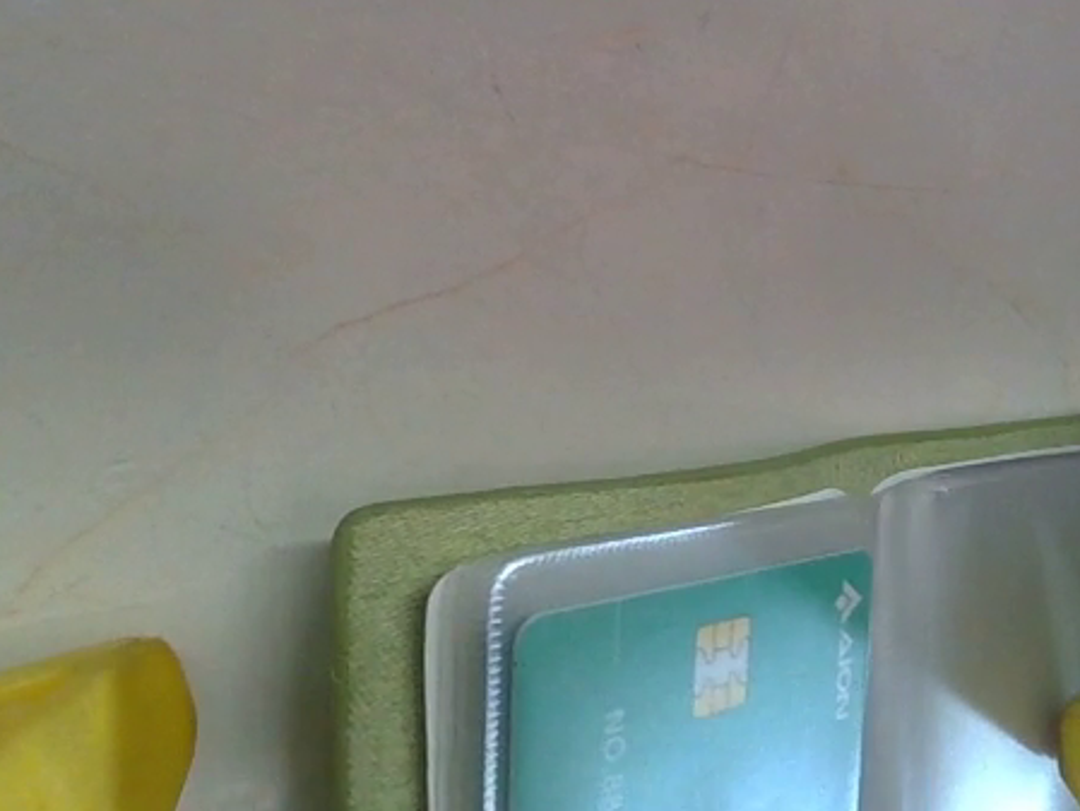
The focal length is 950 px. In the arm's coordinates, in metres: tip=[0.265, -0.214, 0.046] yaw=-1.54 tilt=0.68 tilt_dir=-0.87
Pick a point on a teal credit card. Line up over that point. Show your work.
Teal credit card: at (681, 718)
Where the gripper would land: (576, 632)
Gap right in the image ≈ 0.014 m
Gap up in the image ≈ -0.013 m
Image right, in the arm's axes = (cos(yaw), sin(yaw)) = (cos(-1.54), sin(-1.54)) = (0.031, -1.000)
Image up, in the arm's axes = (-sin(yaw), cos(yaw)) = (1.000, 0.031)
Move = gap right × image right + gap up × image up = 0.014 × (0.031, -1.000) + (-0.013) × (1.000, 0.031) = (-0.013, -0.014) m
Target = tip + move = (0.265, -0.214) + (-0.013, -0.014) = (0.252, -0.228) m
Distance to move = √((-0.013)² + (-0.014)²) = 0.019 m
Lined up before the move (within 0.02 m)? 0.019 < 0.02, so yes
